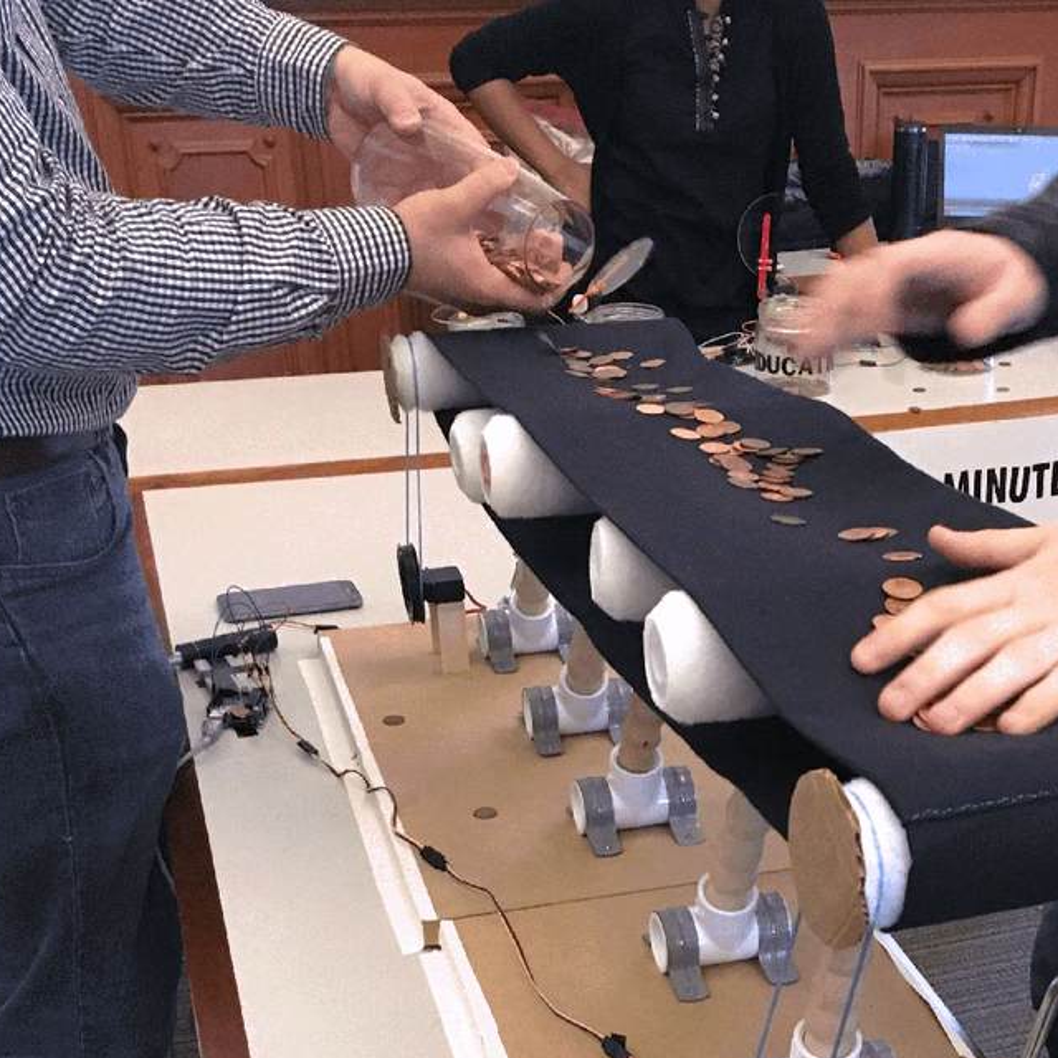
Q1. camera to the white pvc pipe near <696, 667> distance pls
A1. 1293 mm.

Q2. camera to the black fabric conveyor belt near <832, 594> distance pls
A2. 1331 mm.

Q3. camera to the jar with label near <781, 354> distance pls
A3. 2784 mm.

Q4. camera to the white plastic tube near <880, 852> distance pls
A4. 1142 mm.

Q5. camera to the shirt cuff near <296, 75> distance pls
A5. 1810 mm.

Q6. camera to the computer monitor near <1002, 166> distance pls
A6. 3520 mm.

